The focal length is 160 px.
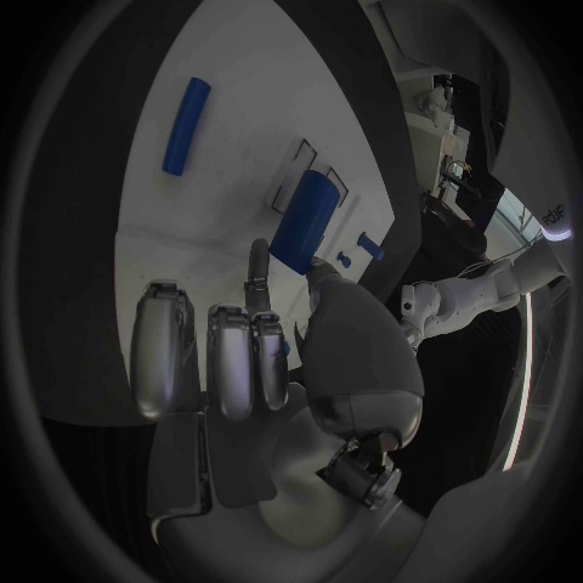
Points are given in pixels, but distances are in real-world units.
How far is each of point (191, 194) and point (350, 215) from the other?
0.613ft

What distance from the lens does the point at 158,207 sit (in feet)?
0.295

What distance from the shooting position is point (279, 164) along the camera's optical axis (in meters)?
0.125

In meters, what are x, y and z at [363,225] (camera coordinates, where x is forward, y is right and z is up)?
(0.228, 0.118, 0.080)

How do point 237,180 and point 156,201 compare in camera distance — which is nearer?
point 156,201

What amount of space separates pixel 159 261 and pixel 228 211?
66 mm

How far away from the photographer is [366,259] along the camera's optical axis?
29.1cm

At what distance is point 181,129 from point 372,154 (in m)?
0.215

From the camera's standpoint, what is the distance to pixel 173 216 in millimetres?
100

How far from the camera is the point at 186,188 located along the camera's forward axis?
0.096 meters

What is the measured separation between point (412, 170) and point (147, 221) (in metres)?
0.421

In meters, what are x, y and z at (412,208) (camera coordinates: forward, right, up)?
(0.319, 0.314, 0.165)

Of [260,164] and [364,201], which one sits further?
[364,201]

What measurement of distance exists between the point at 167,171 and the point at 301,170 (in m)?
0.107

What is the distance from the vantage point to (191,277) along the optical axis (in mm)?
130

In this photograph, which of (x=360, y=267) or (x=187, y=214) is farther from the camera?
(x=360, y=267)

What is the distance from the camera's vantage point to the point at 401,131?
0.174m

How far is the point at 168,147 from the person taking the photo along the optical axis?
0.071 m

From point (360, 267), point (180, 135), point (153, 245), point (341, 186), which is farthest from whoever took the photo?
point (360, 267)

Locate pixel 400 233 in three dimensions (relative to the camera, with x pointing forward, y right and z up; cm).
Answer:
(34.2, 28.3, 11.3)

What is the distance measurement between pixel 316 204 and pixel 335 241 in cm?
11.3

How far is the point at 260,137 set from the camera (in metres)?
0.106

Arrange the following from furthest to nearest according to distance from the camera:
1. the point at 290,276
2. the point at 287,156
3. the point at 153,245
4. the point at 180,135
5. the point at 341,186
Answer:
the point at 290,276
the point at 341,186
the point at 287,156
the point at 153,245
the point at 180,135
